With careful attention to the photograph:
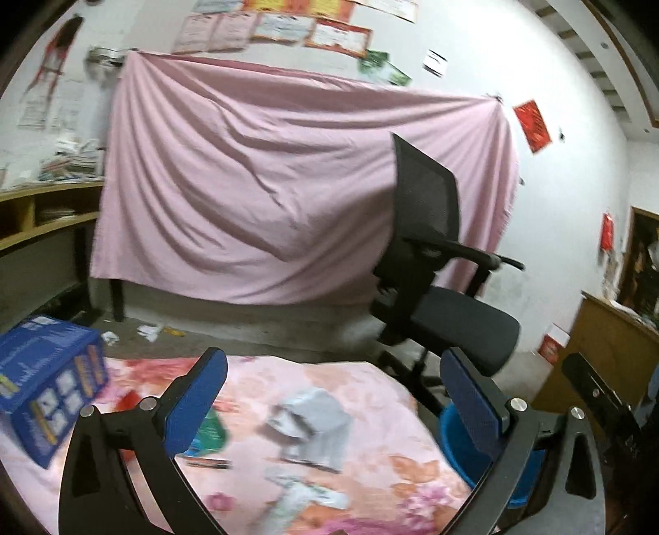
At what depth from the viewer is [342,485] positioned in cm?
18.4

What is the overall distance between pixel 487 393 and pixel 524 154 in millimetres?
1686

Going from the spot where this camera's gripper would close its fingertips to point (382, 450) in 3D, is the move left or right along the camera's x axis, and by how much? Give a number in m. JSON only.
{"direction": "right", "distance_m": 0.058}

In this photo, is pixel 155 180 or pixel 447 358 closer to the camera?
pixel 447 358

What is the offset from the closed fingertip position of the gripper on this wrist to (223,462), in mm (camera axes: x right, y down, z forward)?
(-103, 143, 48)

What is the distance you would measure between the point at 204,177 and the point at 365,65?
858mm

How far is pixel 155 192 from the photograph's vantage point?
794 mm

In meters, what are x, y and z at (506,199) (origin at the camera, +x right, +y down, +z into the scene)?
(0.833, -0.372, 0.949)

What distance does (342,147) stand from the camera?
917mm

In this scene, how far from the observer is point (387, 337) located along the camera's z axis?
0.62m

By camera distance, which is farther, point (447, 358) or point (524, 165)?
point (524, 165)

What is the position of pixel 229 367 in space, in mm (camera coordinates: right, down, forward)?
(-140, 123, 313)

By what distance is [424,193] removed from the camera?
29.80 inches

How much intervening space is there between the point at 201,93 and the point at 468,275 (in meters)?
1.47

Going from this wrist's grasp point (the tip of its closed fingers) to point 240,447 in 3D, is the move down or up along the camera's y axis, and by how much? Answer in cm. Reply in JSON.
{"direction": "down", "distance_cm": 14.2}

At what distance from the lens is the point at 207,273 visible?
3.119 ft

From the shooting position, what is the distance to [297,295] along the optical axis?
1.06 m

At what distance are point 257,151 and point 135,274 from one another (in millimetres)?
747

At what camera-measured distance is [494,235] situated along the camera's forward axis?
101.3 cm

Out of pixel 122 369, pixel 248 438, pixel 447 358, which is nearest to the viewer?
pixel 447 358

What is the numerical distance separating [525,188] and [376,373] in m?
1.50

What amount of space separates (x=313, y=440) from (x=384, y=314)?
0.48 m

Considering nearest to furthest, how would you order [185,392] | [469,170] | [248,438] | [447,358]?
[185,392] → [447,358] → [248,438] → [469,170]

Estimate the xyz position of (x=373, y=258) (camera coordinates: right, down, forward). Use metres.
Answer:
(0.179, -0.082, 1.054)

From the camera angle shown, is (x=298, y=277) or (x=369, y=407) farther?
(x=298, y=277)

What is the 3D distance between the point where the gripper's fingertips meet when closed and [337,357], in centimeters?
116.4

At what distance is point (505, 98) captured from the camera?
930 mm
